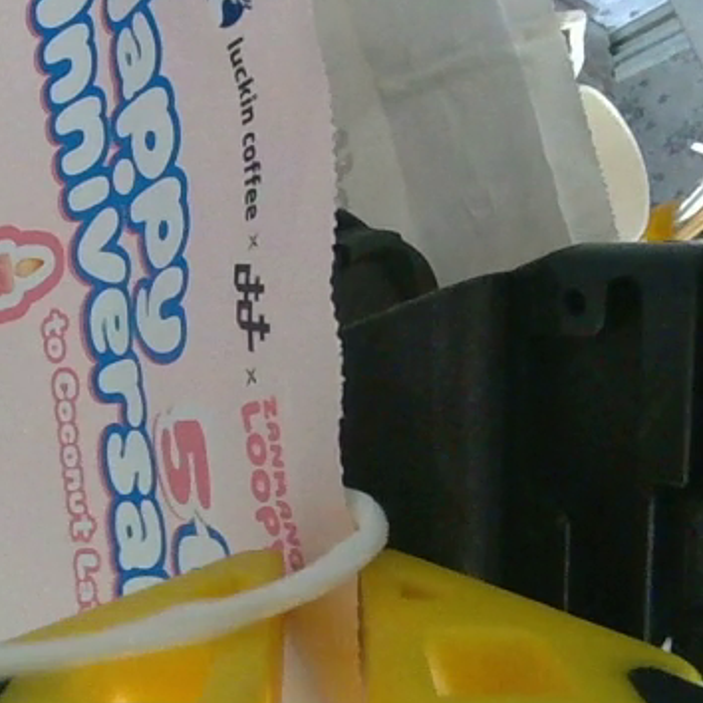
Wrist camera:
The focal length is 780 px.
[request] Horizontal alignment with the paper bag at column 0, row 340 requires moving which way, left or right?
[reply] Left
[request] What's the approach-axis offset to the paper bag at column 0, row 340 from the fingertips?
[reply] 0.044 m
